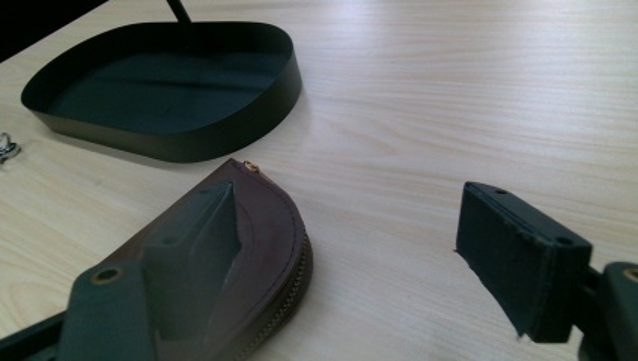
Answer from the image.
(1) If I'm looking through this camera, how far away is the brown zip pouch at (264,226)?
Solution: 15.2 cm
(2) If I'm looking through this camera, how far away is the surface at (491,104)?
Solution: 21.4 cm
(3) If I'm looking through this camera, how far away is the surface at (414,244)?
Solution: 16.4 cm
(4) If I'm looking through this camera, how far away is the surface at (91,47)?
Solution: 36.8 cm
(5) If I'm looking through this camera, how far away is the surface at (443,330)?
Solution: 13.7 cm
